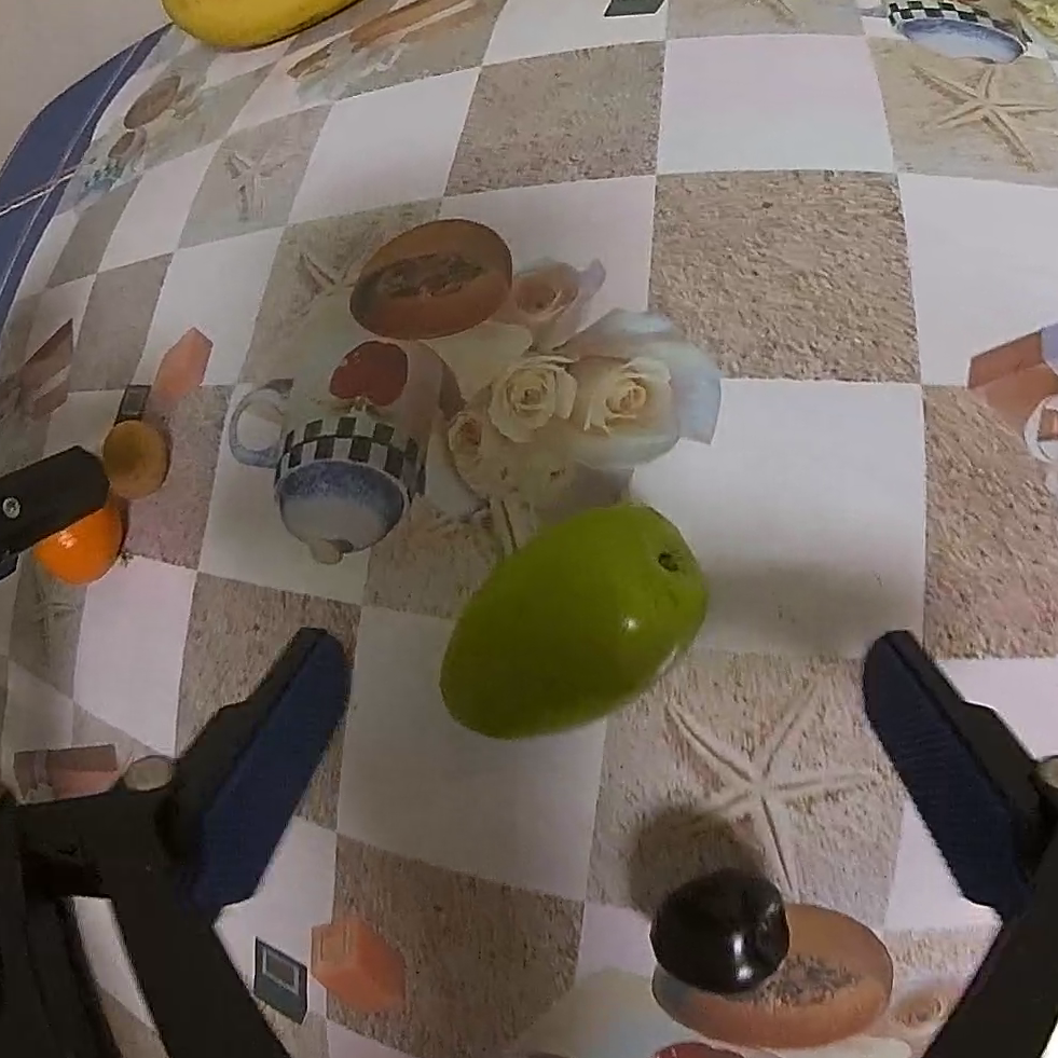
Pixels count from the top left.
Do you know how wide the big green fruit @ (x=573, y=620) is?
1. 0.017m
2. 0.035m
2
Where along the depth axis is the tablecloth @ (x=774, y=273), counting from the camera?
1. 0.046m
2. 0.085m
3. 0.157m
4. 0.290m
3
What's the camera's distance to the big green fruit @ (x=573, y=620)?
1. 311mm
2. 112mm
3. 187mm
2
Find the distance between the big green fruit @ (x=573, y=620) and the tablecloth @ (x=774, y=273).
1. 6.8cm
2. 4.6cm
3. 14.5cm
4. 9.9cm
4
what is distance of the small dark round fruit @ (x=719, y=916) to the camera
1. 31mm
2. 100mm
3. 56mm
2
